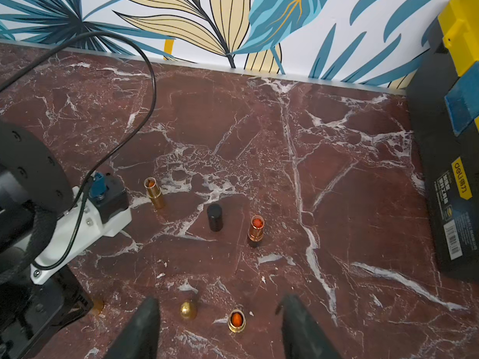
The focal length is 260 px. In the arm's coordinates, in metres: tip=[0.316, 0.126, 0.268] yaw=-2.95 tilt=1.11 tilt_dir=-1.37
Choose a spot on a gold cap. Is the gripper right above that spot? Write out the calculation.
Gold cap: pixel (187, 308)
Spot straight below the gripper: (225, 352)
Gap right in the picture ≈ -0.042 m
Gap up in the picture ≈ 0.036 m
Picture right, in the arm's axes = (cos(yaw), sin(yaw)) = (cos(-2.95), sin(-2.95)) = (-0.982, -0.190)
Picture up, in the arm's axes = (-sin(yaw), cos(yaw)) = (0.190, -0.982)
Move = gap right * picture right + gap up * picture up = -0.042 * (-0.982, -0.190) + 0.036 * (0.190, -0.982) = (0.048, -0.027) m
New position = tip + move = (0.316, 0.126) + (0.048, -0.027) = (0.364, 0.099) m
Distance to move = sqrt(0.048^2 + (-0.027)^2) = 0.055 m
Lined up (within 0.02 m)? 0.055 >= 0.02, so no
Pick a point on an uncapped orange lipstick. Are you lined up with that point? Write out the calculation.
Uncapped orange lipstick: pixel (237, 321)
Spot straight below the gripper: (225, 352)
Gap right in the picture ≈ 0.012 m
Gap up in the picture ≈ 0.022 m
Picture right, in the arm's axes = (cos(yaw), sin(yaw)) = (cos(-2.95), sin(-2.95)) = (-0.982, -0.190)
Picture up, in the arm's axes = (-sin(yaw), cos(yaw)) = (0.190, -0.982)
Move = gap right * picture right + gap up * picture up = 0.012 * (-0.982, -0.190) + 0.022 * (0.190, -0.982) = (-0.008, -0.024) m
New position = tip + move = (0.316, 0.126) + (-0.008, -0.024) = (0.308, 0.102) m
Distance to move = sqrt((-0.008)^2 + (-0.024)^2) = 0.025 m
Lined up (within 0.02 m)? 0.025 >= 0.02, so no
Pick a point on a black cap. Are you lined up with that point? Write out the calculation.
Black cap: pixel (216, 217)
Spot straight below the gripper: (225, 352)
Gap right in the picture ≈ -0.011 m
Gap up in the picture ≈ 0.133 m
Picture right, in the arm's axes = (cos(yaw), sin(yaw)) = (cos(-2.95), sin(-2.95)) = (-0.982, -0.190)
Picture up, in the arm's axes = (-sin(yaw), cos(yaw)) = (0.190, -0.982)
Move = gap right * picture right + gap up * picture up = -0.011 * (-0.982, -0.190) + 0.133 * (0.190, -0.982) = (0.036, -0.129) m
New position = tip + move = (0.316, 0.126) + (0.036, -0.129) = (0.352, -0.003) m
Distance to move = sqrt(0.036^2 + (-0.129)^2) = 0.134 m
Lined up (within 0.02 m)? 0.134 >= 0.02, so no
